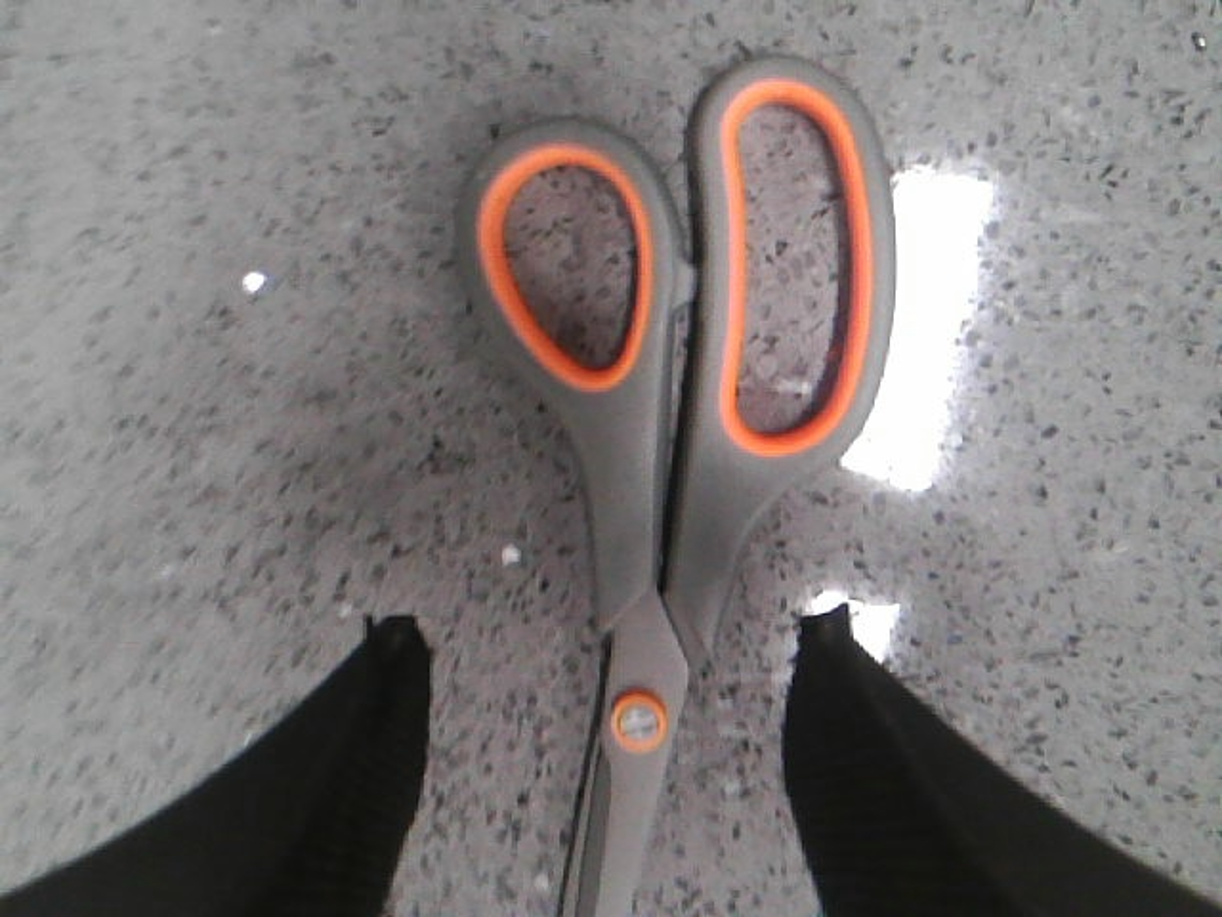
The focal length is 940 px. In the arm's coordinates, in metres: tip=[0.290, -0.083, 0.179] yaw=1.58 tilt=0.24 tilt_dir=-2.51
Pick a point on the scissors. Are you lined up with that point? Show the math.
Scissors: pixel (669, 520)
Going straight down, the gripper lands at: (647, 551)
Gap right in the image ~ 0.004 m
Gap up in the image ~ 0.006 m
Image right, in the arm's axes = (cos(yaw), sin(yaw)) = (cos(1.58), sin(1.58)) = (-0.009, 1.000)
Image up, in the arm's axes = (-sin(yaw), cos(yaw)) = (-1.000, -0.009)
Move = gap right * image right + gap up * image up = 0.004 * (-0.009, 1.000) + 0.006 * (-1.000, -0.009) = (-0.006, 0.004) m
New position = tip + move = (0.290, -0.083) + (-0.006, 0.004) = (0.284, -0.079) m
Length of the move = sqrt((-0.006)**2 + 0.004**2) = 0.007 m
Lined up (within 0.02 m)? 0.007 < 0.02, so yes
